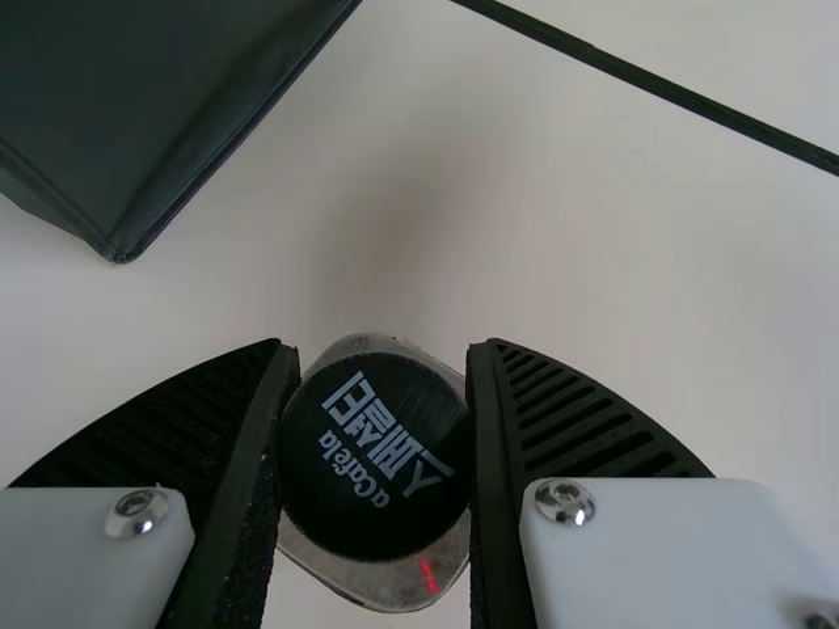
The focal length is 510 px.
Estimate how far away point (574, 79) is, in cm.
34.0
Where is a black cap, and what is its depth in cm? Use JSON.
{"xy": [374, 433], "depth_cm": 9.6}
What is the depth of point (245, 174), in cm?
30.6
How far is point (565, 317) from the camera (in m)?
0.283
